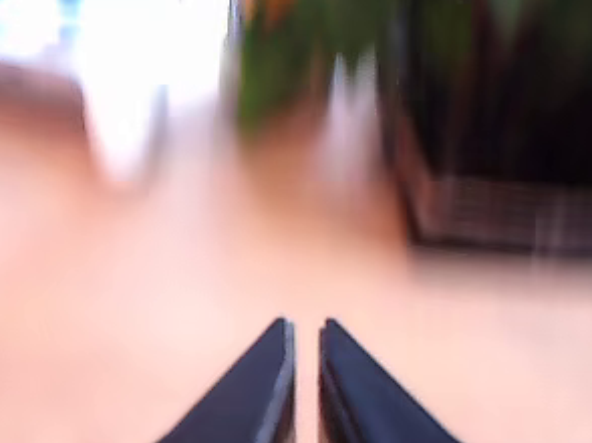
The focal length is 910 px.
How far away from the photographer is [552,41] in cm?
35.9

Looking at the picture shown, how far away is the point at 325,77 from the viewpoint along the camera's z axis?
1.589ft

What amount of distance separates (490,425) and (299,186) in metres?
0.152

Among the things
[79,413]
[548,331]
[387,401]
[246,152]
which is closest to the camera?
[387,401]

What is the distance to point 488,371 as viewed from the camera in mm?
371

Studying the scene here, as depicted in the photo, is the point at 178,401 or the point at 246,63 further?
the point at 246,63

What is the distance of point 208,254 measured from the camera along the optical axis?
406mm

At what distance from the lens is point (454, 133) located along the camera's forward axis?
42.7 centimetres

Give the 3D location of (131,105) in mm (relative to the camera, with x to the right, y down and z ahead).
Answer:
(-77, -54, 426)

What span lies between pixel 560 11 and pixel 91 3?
0.782 feet

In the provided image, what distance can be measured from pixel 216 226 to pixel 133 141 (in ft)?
0.190

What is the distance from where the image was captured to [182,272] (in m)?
0.395

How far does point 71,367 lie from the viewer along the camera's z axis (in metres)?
0.352

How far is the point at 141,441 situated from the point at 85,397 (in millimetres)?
29

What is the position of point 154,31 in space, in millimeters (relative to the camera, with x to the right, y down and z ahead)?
(-73, -99, 467)

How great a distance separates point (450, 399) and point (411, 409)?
0.868 feet

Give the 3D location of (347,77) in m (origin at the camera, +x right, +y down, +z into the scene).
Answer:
(0.030, -0.083, 0.525)

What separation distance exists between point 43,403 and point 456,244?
183 millimetres

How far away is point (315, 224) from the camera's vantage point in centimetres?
42.8

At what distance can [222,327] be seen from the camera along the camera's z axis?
375 mm

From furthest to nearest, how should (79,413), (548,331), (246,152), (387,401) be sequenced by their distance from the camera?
(246,152)
(548,331)
(79,413)
(387,401)

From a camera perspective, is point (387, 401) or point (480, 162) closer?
point (387, 401)

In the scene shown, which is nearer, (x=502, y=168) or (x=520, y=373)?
(x=520, y=373)
